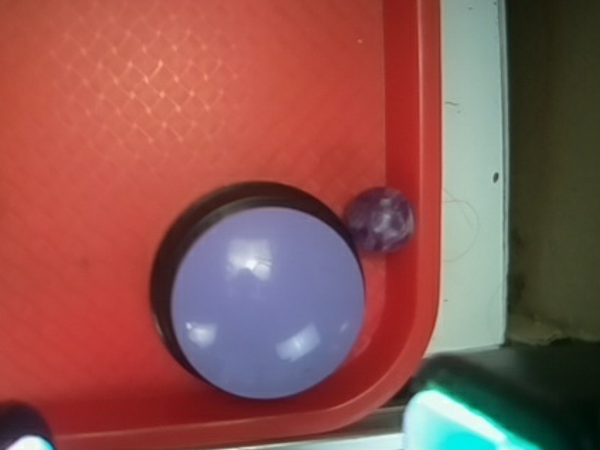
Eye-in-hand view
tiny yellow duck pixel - Can't see any tiny yellow duck
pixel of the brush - Not found
pixel of the small dark purple marble - (381, 218)
